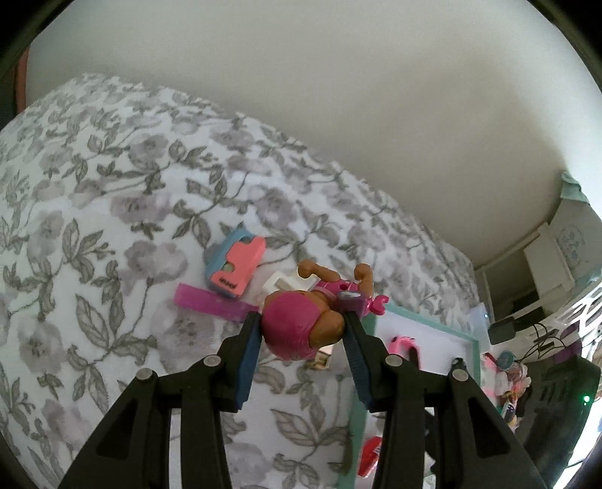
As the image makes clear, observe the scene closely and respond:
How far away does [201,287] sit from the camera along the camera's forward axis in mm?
209

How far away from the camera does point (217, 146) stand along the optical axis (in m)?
0.308

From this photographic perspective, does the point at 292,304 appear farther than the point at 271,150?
No

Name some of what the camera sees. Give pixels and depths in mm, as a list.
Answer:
- floral bedspread (113, 211): 192 mm
- pink-and-blue case (235, 263): 215 mm
- pink-haired doll (301, 324): 107 mm
- purple bar (211, 303): 198 mm

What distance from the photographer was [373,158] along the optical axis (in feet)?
1.450

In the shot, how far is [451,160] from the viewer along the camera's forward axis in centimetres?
39.4

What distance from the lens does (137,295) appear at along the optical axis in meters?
0.174

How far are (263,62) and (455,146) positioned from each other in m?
0.426

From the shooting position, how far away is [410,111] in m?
0.345

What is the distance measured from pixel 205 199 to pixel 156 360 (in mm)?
187

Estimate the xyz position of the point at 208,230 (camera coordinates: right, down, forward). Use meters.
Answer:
(-0.101, -0.031, 0.239)

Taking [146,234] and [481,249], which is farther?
[481,249]

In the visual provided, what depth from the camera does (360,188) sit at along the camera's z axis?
41.5 centimetres

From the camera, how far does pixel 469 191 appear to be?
0.433 m

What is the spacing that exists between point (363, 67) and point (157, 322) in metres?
0.492

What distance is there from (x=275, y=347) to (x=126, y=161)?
0.305 m

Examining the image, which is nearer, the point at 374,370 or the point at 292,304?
the point at 374,370

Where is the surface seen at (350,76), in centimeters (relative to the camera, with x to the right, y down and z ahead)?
(9.2, -33.8, 32.2)
